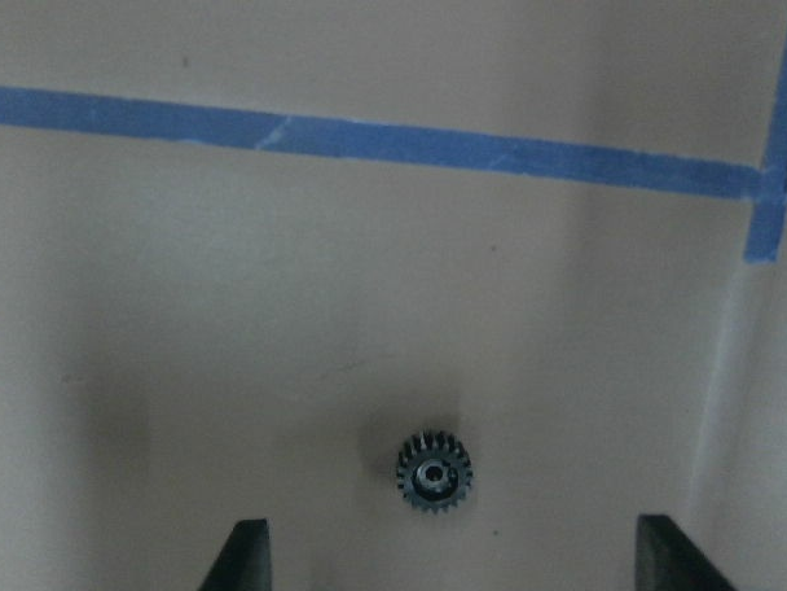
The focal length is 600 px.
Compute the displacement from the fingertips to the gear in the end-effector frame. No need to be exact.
3 millimeters left / 9 millimeters up / 16 millimeters forward
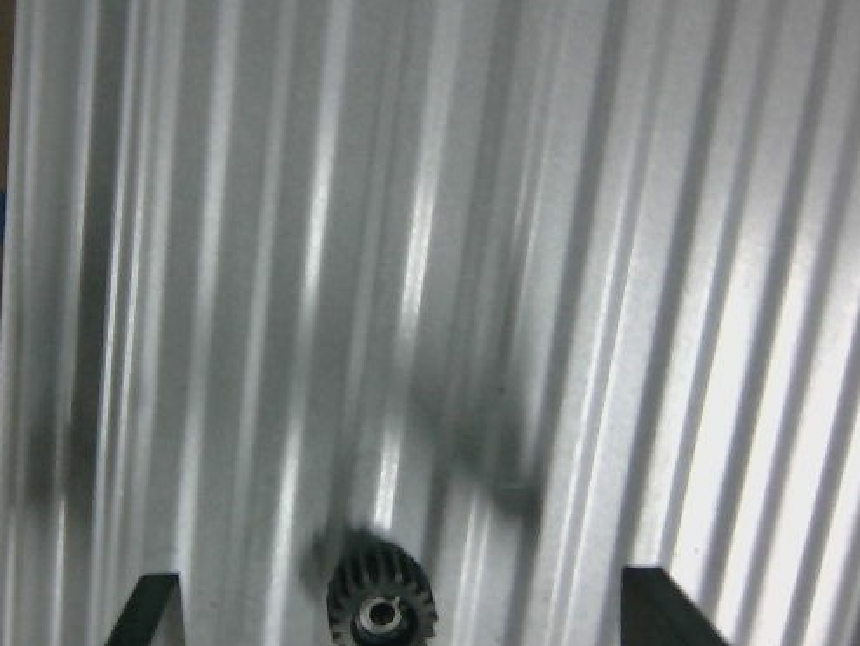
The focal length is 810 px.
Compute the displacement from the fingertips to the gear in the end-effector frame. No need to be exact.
3 millimeters left / 5 millimeters down / 1 millimeter forward
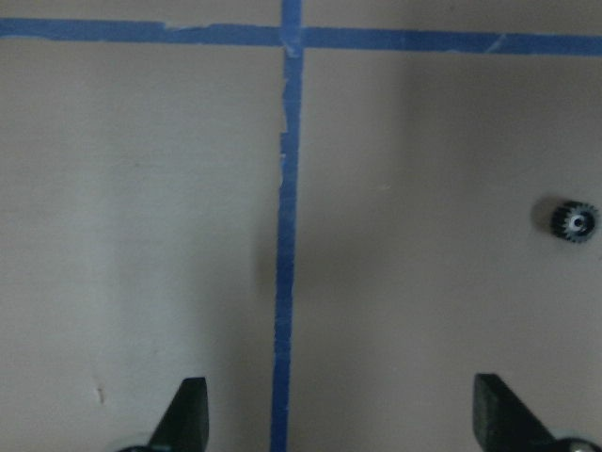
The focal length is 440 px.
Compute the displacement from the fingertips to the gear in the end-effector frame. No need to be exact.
134 millimeters right / 53 millimeters up / 84 millimeters forward
